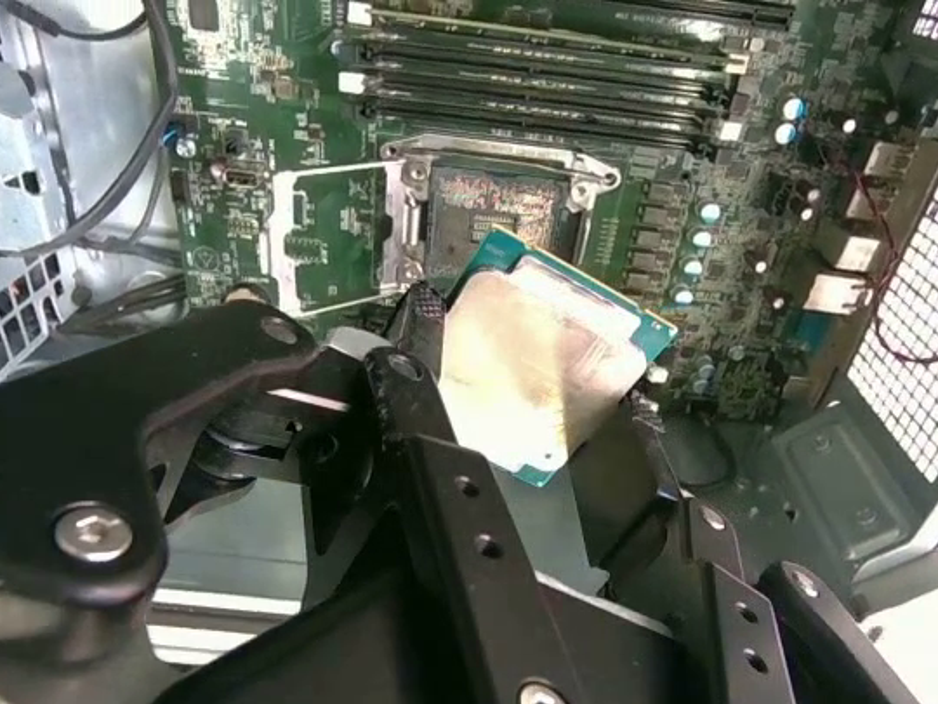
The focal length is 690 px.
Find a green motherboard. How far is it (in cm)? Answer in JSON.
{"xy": [650, 139], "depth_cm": 28.5}
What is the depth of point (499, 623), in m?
0.07
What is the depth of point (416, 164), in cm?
28.5
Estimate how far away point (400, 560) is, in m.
0.08
